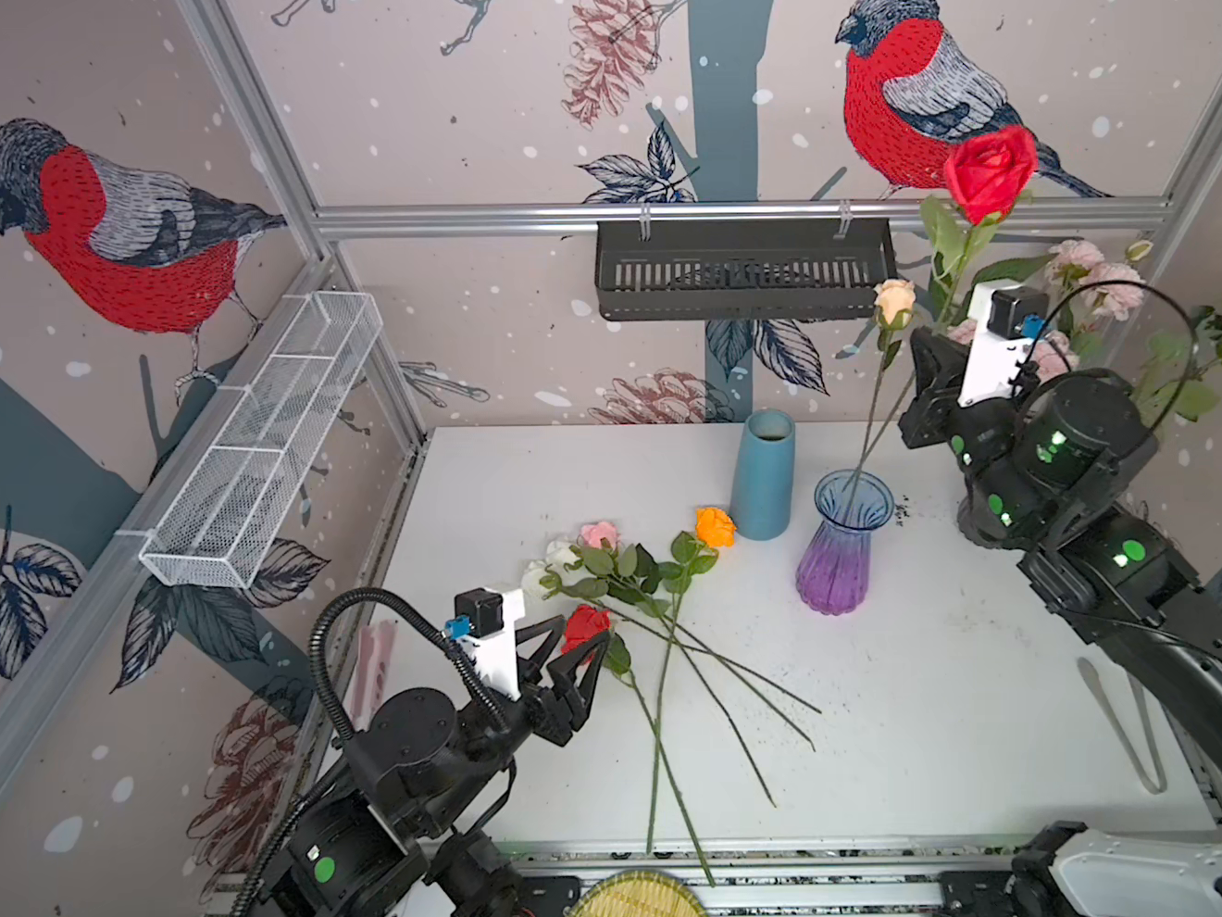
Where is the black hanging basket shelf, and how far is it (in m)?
(715, 266), 1.103 m
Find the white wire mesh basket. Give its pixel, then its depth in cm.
(214, 542), 70.2 cm
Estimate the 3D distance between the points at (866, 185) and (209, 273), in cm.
85.5
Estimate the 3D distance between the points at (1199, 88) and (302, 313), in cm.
120.4
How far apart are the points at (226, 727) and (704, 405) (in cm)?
85.7
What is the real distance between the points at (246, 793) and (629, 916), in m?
0.496
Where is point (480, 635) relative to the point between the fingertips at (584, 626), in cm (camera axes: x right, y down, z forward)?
-6.2, -1.7, -11.7
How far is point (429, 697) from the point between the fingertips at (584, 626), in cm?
18.8
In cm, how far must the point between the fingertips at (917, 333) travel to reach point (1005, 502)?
18.9
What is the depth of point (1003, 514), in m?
0.503
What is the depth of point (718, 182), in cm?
96.7
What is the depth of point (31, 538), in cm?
57.9
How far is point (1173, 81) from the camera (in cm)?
86.1
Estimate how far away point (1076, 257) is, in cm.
92.0
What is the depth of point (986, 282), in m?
0.502
